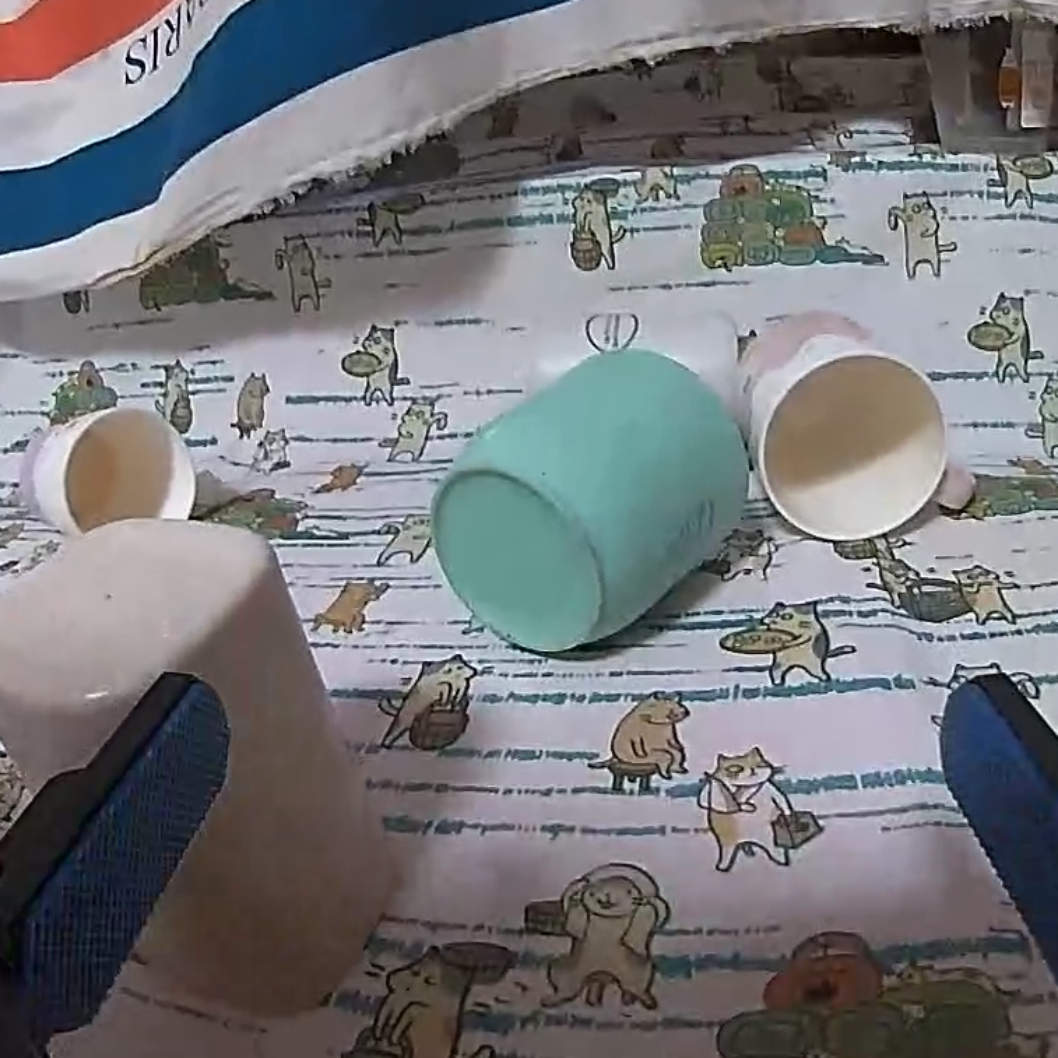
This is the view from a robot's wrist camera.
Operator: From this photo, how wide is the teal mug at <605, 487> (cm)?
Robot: 8.0 cm
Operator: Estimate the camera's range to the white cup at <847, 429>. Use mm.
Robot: 367 mm
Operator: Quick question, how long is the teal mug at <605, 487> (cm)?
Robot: 11.7 cm
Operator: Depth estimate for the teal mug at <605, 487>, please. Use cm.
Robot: 26.4 cm
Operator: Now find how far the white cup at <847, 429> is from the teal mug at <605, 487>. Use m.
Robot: 0.150 m
